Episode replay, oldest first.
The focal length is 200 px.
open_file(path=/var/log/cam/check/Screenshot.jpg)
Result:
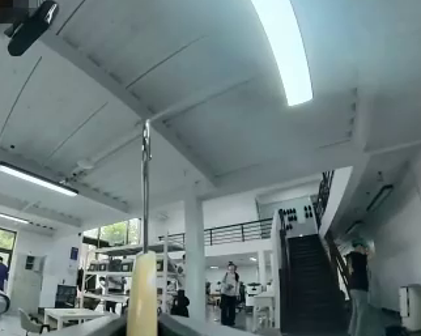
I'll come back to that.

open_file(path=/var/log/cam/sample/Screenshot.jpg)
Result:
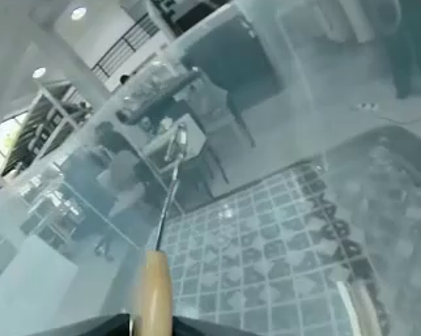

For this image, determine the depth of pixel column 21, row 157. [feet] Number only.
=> 6.7
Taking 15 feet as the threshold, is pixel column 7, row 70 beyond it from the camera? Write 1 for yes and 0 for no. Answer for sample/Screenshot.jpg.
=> 0
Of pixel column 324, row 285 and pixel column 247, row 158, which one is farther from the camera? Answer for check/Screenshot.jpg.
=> pixel column 324, row 285
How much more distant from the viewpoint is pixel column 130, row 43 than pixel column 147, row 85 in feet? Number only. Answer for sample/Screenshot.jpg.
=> 19.5
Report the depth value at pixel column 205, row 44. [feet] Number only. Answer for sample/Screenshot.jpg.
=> 1.0
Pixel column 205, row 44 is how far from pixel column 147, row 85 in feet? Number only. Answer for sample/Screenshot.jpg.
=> 0.4
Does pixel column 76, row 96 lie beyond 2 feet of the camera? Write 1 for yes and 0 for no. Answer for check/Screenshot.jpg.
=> 1
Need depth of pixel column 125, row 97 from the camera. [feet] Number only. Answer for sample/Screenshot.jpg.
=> 1.1
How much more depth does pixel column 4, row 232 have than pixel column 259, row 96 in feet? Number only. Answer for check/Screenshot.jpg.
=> 4.4
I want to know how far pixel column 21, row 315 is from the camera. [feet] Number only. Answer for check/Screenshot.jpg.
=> 4.0
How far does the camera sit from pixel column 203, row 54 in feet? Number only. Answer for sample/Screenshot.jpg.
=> 1.1
